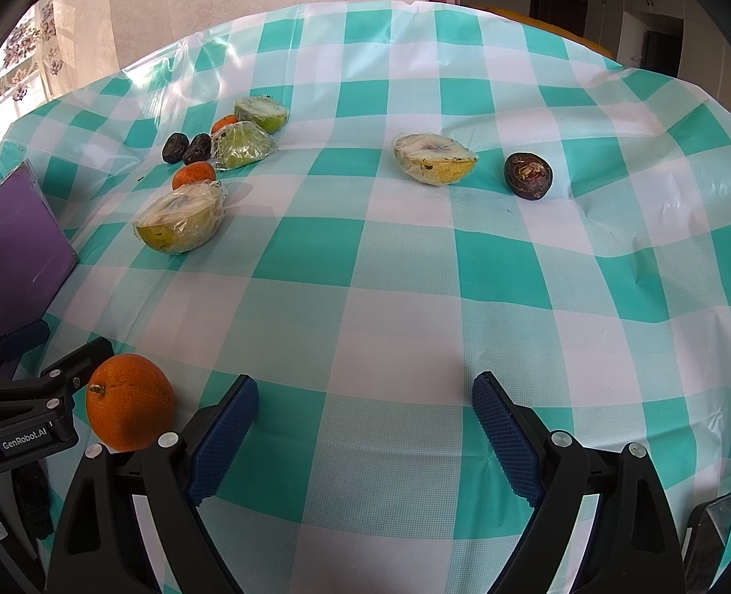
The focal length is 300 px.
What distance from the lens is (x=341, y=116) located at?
28.1 cm

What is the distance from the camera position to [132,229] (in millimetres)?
202

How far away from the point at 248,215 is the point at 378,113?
0.604 ft

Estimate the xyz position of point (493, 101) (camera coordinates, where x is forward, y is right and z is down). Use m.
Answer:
(0.244, 0.136, -0.208)

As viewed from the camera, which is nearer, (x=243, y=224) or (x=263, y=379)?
(x=263, y=379)

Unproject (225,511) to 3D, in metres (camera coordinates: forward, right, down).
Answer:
(0.086, -0.056, 0.085)

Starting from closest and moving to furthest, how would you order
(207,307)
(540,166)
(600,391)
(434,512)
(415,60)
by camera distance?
(434,512)
(600,391)
(207,307)
(540,166)
(415,60)

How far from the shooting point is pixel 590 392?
0.112 meters

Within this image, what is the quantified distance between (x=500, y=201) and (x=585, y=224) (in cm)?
7.6

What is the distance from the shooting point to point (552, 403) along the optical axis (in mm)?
111

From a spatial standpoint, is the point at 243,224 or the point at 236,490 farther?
the point at 243,224

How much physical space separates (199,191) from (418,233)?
14.8cm

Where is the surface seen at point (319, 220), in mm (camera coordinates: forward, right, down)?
(189, -30, -50)

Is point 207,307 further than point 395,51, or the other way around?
point 395,51

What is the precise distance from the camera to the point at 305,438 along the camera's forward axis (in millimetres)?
107

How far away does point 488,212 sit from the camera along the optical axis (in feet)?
0.641

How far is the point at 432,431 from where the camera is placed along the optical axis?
4.26 inches

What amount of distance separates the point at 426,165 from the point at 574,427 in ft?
0.585

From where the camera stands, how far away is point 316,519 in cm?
8.7

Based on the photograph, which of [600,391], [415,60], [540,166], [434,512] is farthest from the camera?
[415,60]

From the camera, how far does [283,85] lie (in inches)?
11.11

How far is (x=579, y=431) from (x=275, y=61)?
45.0 centimetres

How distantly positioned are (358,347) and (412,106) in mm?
266
